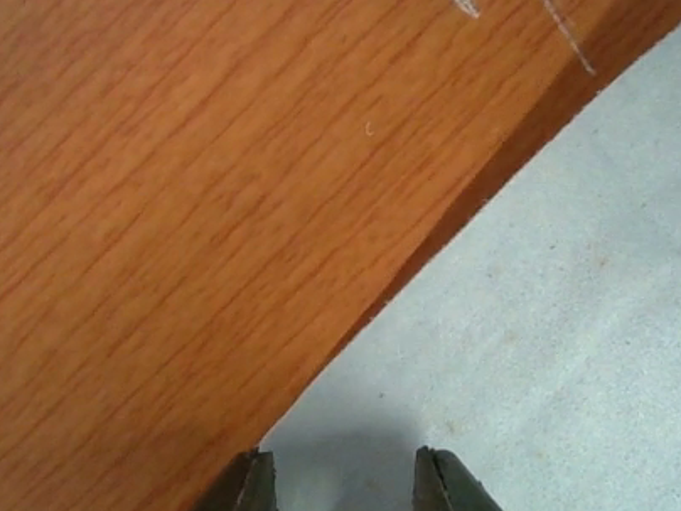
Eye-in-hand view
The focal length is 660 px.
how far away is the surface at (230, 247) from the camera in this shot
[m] 0.098
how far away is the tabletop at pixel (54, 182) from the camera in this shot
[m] 0.097
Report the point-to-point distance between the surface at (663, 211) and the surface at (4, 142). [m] 0.100
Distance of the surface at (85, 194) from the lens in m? 0.098
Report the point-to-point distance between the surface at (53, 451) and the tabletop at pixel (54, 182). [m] 0.040
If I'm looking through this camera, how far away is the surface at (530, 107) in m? 0.100
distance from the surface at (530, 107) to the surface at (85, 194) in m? 0.068
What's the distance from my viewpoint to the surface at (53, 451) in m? 0.097
